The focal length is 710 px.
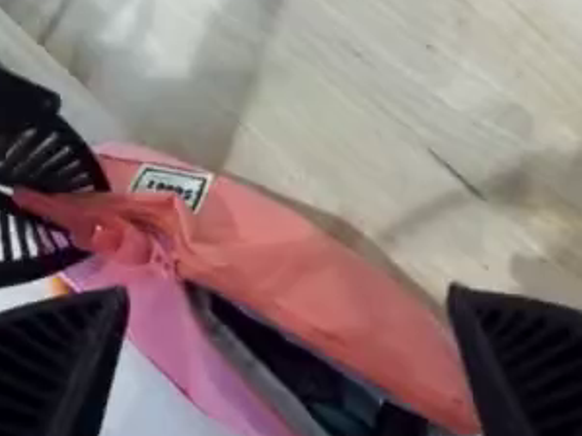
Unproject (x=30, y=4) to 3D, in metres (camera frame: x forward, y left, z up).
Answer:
(0.384, 0.140, 0.114)

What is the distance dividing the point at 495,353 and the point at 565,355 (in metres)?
0.014

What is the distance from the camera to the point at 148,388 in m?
0.369

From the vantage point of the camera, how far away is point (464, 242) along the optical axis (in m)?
0.321

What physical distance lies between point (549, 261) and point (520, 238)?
1.6 centimetres

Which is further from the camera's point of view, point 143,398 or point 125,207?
point 143,398

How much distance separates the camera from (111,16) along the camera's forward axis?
370 mm

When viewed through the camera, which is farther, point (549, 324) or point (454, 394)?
point (454, 394)

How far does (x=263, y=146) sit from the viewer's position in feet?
1.139

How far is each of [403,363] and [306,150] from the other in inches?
4.99

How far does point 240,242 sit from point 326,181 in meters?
0.071

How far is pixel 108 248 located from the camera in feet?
0.905

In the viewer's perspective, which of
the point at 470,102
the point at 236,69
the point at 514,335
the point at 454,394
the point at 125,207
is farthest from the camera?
the point at 236,69

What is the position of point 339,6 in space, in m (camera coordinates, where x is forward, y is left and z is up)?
(0.335, -0.022, 0.098)

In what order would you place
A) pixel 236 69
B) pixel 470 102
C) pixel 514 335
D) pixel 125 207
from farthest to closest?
pixel 236 69 > pixel 470 102 > pixel 125 207 > pixel 514 335

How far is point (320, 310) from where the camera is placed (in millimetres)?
261

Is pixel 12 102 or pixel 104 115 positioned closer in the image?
pixel 12 102

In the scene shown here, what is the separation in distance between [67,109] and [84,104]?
1.1cm

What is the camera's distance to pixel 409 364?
0.824 ft

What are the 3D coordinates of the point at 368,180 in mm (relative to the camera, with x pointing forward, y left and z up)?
(333, -36, 17)

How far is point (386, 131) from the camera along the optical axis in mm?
330

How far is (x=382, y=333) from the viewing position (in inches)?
10.14

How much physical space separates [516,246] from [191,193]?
0.474 ft
